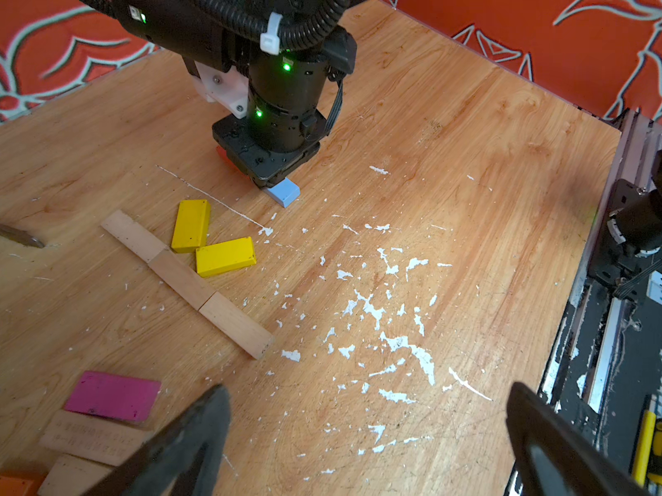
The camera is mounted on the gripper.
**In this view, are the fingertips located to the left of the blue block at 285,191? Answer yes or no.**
no

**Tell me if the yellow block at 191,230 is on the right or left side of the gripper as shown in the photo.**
left

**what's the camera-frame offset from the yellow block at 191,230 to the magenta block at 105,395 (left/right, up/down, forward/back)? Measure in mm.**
left: 24 mm, down: 135 mm, back: 77 mm

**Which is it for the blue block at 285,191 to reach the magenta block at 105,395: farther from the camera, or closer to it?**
closer

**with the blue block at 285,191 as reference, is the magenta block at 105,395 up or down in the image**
down

